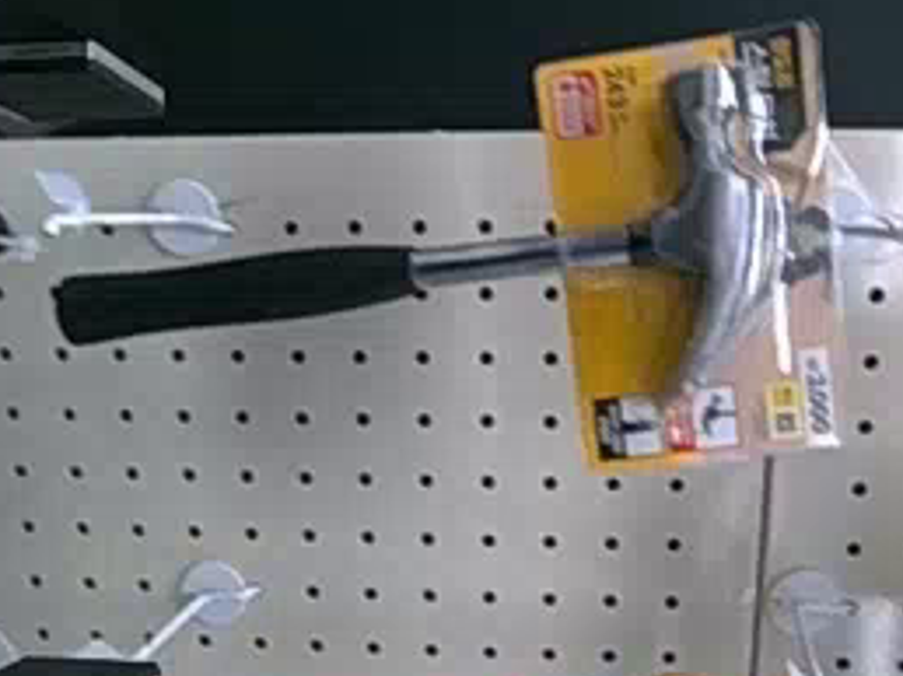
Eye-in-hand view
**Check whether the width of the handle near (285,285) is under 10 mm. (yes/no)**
No.

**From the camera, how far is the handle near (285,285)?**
Approximately 26.2 cm.

